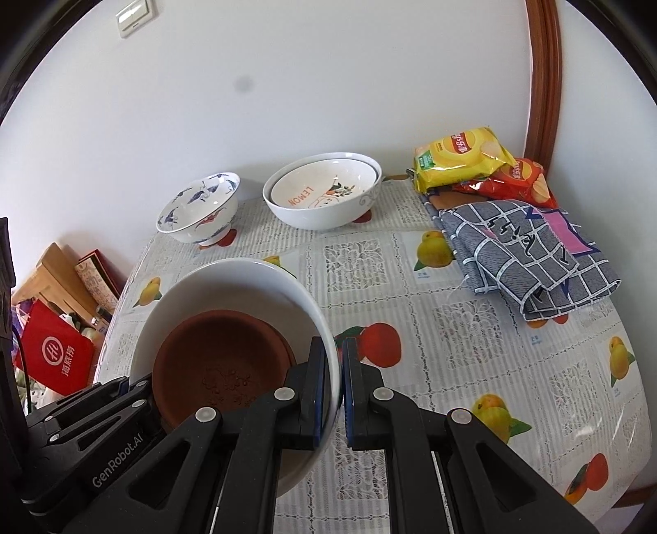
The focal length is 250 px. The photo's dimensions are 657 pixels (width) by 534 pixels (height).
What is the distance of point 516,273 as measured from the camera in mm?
213

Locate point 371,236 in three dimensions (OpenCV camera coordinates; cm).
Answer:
(5.6, -6.4, 36.7)

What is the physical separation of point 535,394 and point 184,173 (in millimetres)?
708

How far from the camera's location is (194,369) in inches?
4.36

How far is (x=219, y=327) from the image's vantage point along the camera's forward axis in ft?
0.39

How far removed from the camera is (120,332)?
0.33 metres

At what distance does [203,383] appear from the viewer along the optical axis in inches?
4.31

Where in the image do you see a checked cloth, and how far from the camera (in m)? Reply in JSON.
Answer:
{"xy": [530, 255], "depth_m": 0.265}

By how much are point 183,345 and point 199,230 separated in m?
0.31

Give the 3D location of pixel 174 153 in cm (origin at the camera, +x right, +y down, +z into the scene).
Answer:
(-34.3, -27.3, 41.6)

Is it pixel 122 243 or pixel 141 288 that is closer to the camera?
pixel 141 288

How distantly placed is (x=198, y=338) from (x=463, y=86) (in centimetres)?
58.9

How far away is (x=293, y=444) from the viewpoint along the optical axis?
65mm

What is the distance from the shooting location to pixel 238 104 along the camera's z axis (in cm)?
36.9

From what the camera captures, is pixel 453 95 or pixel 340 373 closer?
pixel 340 373

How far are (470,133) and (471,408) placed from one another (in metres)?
0.42

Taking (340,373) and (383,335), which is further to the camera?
(383,335)

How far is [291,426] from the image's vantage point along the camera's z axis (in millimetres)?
67
